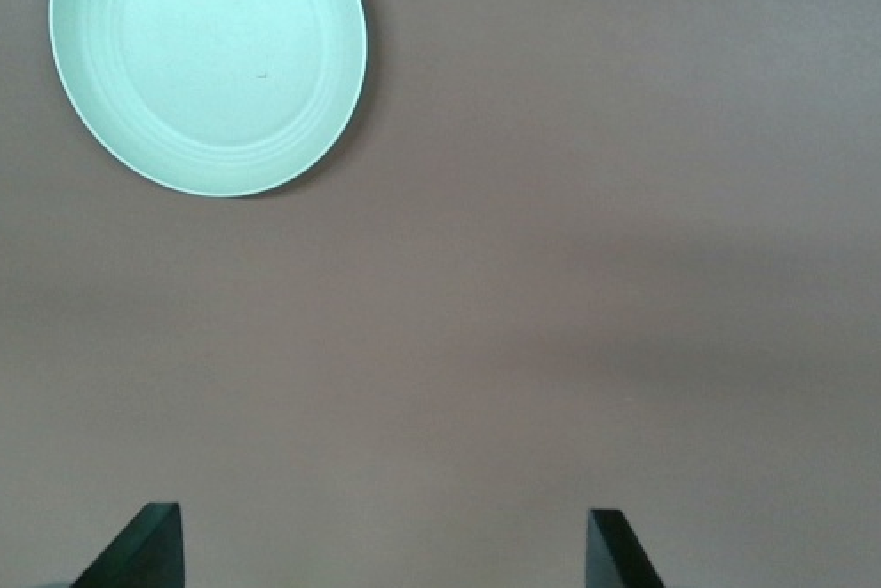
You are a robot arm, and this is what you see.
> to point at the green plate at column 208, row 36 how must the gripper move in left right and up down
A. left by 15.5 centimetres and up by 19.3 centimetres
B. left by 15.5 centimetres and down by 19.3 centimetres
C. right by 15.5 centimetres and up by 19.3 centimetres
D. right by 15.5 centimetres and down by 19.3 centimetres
A
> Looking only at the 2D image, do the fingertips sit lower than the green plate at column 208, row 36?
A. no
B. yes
B
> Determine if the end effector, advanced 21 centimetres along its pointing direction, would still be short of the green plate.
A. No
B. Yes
B
